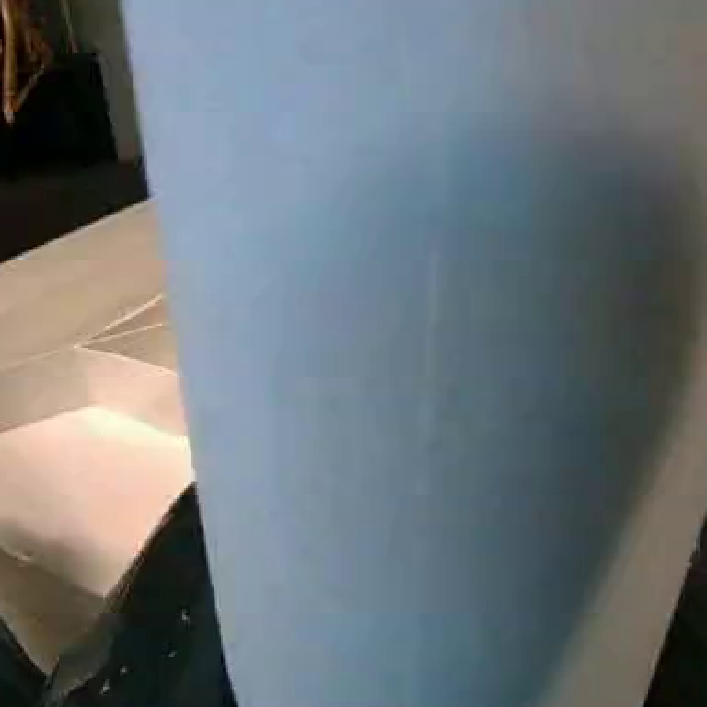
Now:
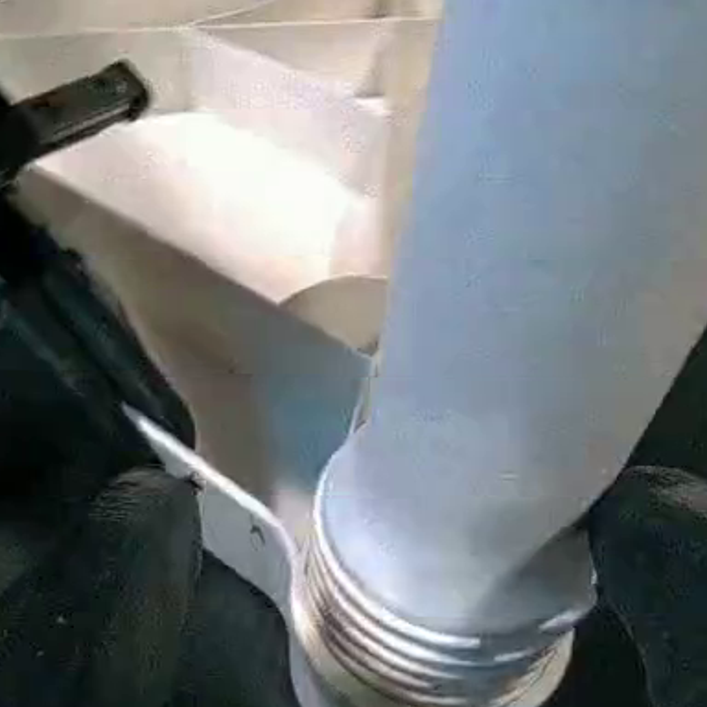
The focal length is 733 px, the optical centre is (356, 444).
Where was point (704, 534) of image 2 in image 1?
on the gripper
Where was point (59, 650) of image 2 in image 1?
on the gripper
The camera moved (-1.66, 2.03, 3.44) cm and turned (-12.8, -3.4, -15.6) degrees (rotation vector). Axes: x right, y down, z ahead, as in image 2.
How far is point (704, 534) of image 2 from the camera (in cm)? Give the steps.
Same point in image 1: it moves with the camera, so can't triangulate
Depth ~ 8.0 cm
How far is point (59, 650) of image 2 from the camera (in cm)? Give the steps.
Same point in image 1: it moves with the camera, so can't triangulate
Depth ~ 6.0 cm
